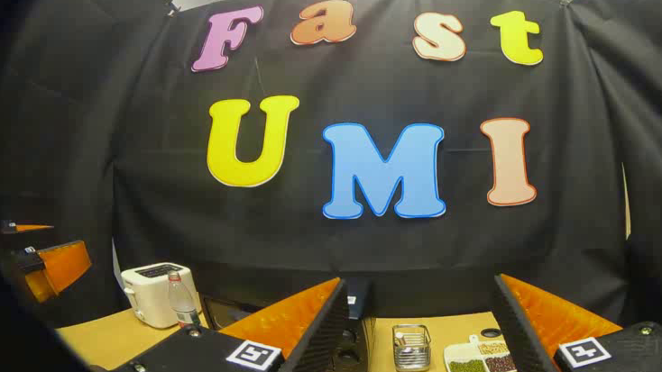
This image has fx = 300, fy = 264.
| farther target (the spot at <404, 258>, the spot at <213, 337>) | The spot at <404, 258>. |
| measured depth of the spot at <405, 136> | 789 mm. |
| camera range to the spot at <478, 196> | 734 mm. |
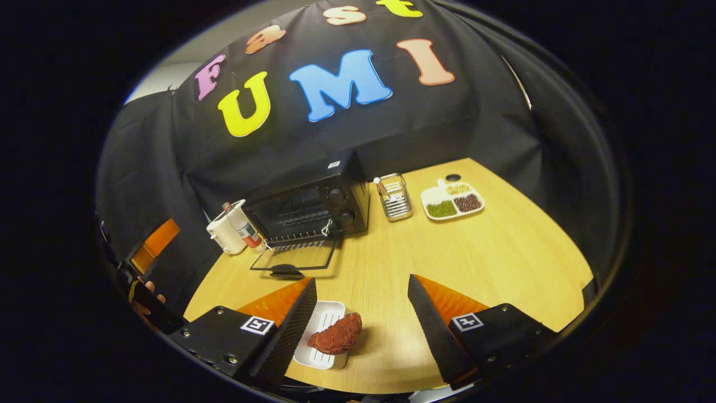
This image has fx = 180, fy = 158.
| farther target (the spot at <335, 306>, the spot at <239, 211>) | The spot at <239, 211>. |
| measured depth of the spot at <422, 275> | 283 mm. |
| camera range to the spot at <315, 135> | 654 mm. |
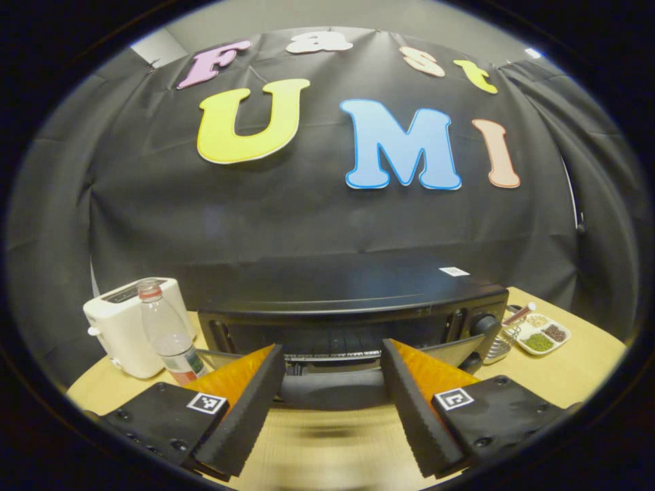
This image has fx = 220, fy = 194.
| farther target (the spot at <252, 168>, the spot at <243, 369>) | The spot at <252, 168>. |
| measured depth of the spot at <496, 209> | 568 mm. |
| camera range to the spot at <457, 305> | 188 mm. |
